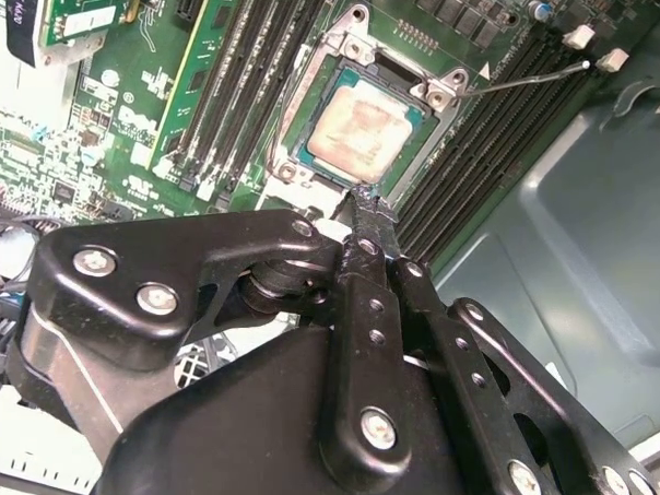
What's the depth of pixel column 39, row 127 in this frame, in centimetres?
About 22.3 centimetres
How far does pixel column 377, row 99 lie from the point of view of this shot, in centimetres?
About 20.7 centimetres
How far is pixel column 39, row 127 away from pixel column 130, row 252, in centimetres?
About 19.8 centimetres
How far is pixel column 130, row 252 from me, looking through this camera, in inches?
About 3.0 inches
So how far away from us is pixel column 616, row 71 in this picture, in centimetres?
About 20.2 centimetres
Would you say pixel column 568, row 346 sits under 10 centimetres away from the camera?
No
